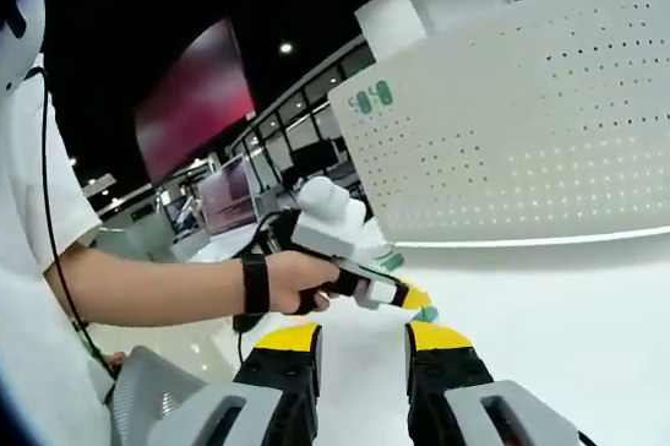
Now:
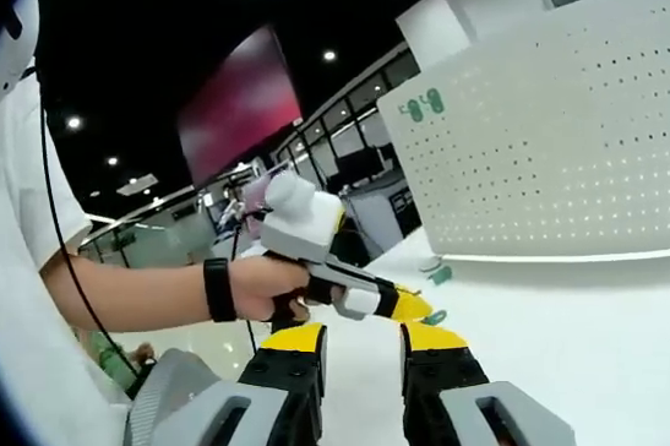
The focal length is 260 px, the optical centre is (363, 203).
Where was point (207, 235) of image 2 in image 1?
[166, 235]
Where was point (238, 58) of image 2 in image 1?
[194, 52]
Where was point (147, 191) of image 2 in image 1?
[106, 192]
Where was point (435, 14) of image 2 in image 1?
[394, 7]
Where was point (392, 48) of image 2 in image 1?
[349, 41]
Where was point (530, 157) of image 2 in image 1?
[478, 145]
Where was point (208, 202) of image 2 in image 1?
[166, 201]
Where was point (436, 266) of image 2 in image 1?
[388, 253]
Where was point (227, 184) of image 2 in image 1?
[183, 181]
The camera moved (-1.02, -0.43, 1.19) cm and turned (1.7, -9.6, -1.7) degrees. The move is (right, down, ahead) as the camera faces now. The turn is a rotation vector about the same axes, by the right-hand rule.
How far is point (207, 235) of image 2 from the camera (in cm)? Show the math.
Match in image 1: (166, 235)
Lens distortion: too large to triangulate
Estimated depth: about 484.0 cm
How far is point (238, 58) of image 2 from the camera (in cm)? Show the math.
Match in image 1: (194, 52)
Lens distortion: too large to triangulate
Estimated depth: about 65.0 cm
